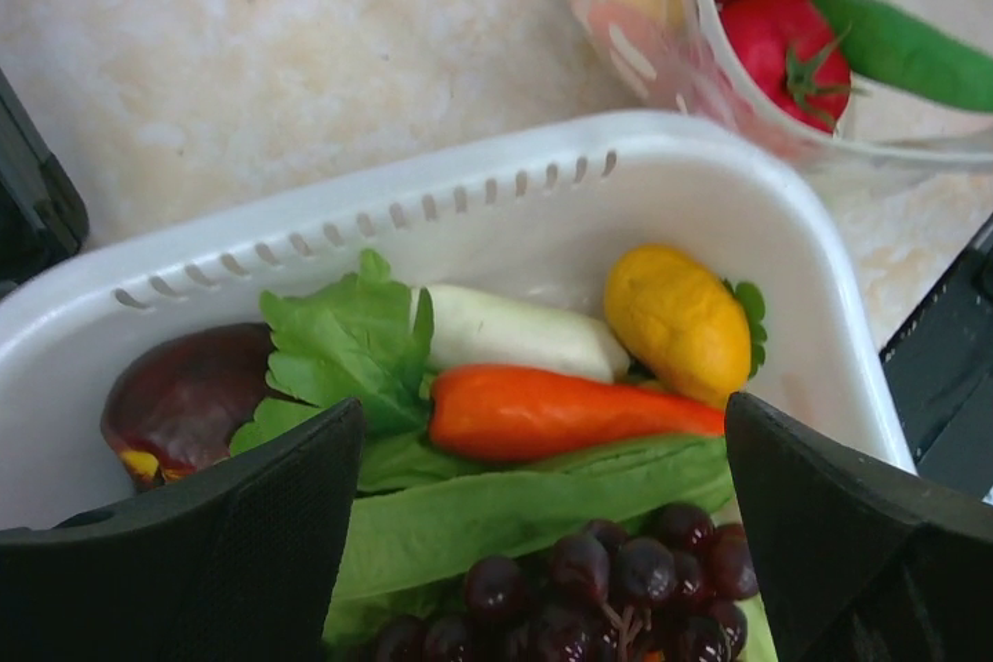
Suppose a gust pushed the long green pod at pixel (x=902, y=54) rightward in the camera's view. Would that bring it nearer to the yellow lemon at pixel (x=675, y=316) side to side?
=> no
If a cover slid in from the right edge of the image, would the yellow lemon be hidden after or before the long green pod?
=> after
Which has less clearance from the photo's top edge, the long green pod or the yellow lemon?
=> the long green pod
